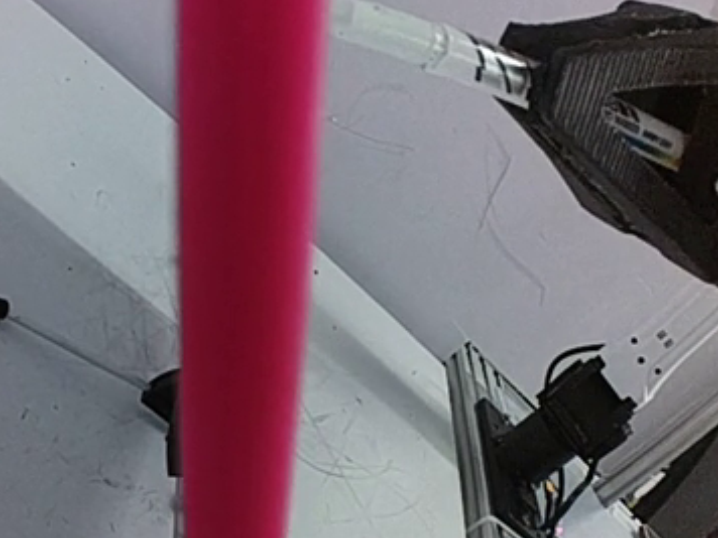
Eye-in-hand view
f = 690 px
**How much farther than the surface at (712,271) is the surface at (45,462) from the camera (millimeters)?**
102 millimetres

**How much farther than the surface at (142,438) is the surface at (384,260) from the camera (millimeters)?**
457 millimetres

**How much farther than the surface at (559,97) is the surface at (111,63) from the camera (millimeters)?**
574 millimetres

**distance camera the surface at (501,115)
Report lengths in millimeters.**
726 millimetres

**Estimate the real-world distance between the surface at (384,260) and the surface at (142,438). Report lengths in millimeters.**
487 millimetres

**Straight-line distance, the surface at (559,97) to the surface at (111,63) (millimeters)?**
683 millimetres

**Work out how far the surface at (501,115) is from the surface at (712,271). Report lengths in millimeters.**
586 millimetres

